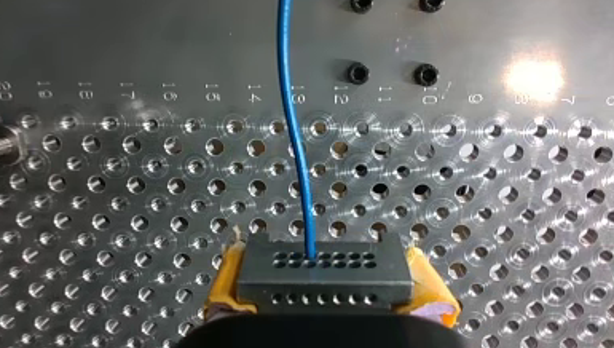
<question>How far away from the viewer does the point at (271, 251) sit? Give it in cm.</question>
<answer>13.1</answer>
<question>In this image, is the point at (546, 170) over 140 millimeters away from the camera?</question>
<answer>yes</answer>
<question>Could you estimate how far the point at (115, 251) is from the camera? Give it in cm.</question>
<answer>25.0</answer>
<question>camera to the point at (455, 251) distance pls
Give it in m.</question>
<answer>0.235</answer>
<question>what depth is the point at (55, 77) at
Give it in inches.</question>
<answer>9.0</answer>
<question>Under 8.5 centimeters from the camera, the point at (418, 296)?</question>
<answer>no</answer>
